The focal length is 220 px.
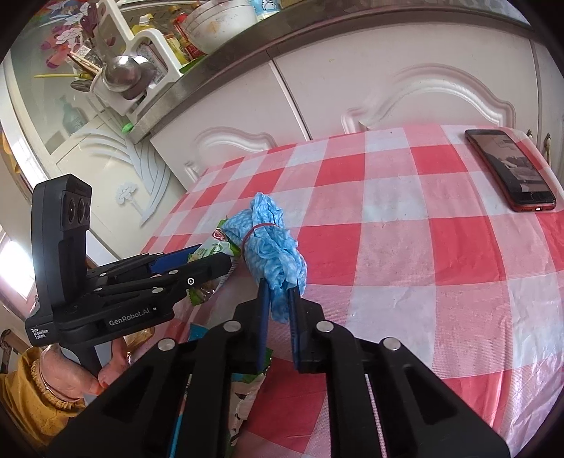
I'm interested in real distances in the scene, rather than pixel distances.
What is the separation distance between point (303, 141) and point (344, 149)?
0.339 feet

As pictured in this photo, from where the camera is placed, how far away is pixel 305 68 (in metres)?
0.237

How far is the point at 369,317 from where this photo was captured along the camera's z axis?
114 millimetres

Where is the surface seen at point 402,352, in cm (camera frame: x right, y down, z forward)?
(4.5, 4.5, 6.0)

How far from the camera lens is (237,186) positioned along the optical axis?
322 millimetres

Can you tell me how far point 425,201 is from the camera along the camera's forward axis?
14.8 centimetres

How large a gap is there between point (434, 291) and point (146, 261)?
23.1cm

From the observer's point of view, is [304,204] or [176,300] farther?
[304,204]

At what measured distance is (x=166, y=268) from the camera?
0.181 meters

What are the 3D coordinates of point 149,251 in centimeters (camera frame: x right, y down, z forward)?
(-22.5, 3.8, 32.3)

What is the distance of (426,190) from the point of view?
15.5 centimetres

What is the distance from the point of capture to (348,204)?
189 mm

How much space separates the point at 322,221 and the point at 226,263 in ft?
0.295

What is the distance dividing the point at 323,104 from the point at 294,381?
32.6 cm

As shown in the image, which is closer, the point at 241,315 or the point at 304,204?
the point at 241,315

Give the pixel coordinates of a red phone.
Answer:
(511, 169)

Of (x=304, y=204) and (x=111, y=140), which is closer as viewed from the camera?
(x=304, y=204)

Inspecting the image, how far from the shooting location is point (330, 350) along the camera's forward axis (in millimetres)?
68
